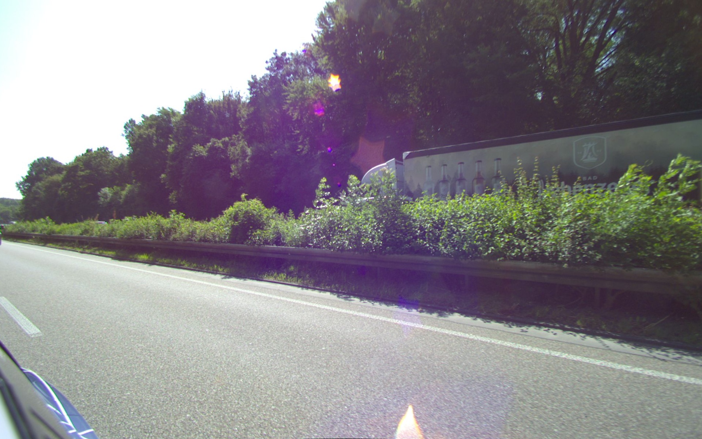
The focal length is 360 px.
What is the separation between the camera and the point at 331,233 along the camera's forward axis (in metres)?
9.02

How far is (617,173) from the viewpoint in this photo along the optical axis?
35.7 feet

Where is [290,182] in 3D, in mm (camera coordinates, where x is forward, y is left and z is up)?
(36100, 5427, 3473)

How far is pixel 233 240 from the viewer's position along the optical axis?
448 inches

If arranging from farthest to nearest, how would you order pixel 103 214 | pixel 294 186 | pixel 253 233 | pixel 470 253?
pixel 103 214 → pixel 294 186 → pixel 253 233 → pixel 470 253

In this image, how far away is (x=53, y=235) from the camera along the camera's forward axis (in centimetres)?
2672

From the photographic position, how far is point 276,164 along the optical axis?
35.1 metres

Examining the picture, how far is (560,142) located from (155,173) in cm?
5535

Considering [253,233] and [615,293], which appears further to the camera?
[253,233]

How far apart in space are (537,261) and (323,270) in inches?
200

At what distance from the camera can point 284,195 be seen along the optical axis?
118ft

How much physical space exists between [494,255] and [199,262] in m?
9.61

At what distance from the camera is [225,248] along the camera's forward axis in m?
11.5

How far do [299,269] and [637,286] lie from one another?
22.4 feet

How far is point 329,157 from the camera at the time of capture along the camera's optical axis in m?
27.2

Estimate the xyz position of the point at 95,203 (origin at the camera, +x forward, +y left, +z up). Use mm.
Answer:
(76109, 52114, 2894)

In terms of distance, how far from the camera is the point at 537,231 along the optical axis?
6007 millimetres

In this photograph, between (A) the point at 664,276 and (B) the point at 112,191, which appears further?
(B) the point at 112,191

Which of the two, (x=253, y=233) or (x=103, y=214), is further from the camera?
(x=103, y=214)

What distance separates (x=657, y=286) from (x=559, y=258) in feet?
3.71

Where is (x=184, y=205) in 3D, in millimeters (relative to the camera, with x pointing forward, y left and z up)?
(51288, 22613, 1746)

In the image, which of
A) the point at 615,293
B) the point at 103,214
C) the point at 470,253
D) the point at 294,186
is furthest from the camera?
the point at 103,214

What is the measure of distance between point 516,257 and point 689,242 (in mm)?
2041
